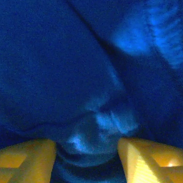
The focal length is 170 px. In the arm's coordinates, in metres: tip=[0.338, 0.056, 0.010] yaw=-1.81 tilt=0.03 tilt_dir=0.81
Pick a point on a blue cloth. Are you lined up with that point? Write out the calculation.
Blue cloth: at (54, 51)
Where the gripper would land: (87, 143)
Error right in the picture ≈ -0.012 m
Error up in the picture ≈ 0.053 m
Picture right, in the arm's axes = (cos(yaw), sin(yaw)) = (cos(-1.81), sin(-1.81)) = (-0.237, -0.972)
Picture up, in the arm's axes = (-sin(yaw), cos(yaw)) = (0.972, -0.237)
Move = error right × picture right + error up × picture up = -0.012 × (-0.237, -0.972) + 0.053 × (0.972, -0.237) = (0.054, -0.001) m
Target = tip + move = (0.338, 0.056) + (0.054, -0.001) = (0.392, 0.055) m
Length of the move = √(0.054² + (-0.001)²) = 0.054 m
Lined up (within 0.02 m)? 0.054 ≥ 0.02, so no
